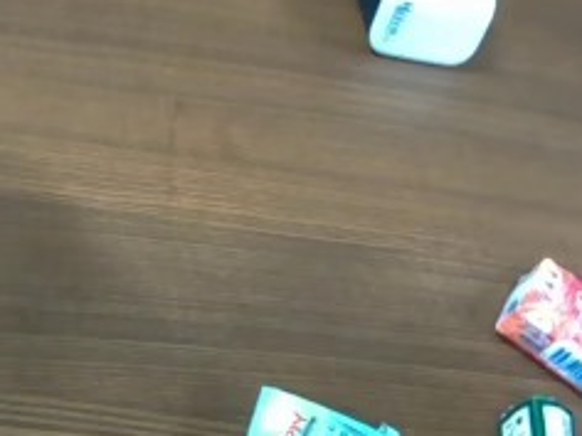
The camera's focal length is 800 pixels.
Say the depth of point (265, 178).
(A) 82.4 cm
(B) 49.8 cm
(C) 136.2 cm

B

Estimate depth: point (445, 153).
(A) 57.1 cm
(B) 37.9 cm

A

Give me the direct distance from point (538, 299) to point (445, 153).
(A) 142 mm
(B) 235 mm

A

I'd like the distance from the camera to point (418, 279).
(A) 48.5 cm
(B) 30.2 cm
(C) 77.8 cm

A

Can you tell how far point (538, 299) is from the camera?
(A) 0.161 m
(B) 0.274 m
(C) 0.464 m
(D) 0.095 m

C

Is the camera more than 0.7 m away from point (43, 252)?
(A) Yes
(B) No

B

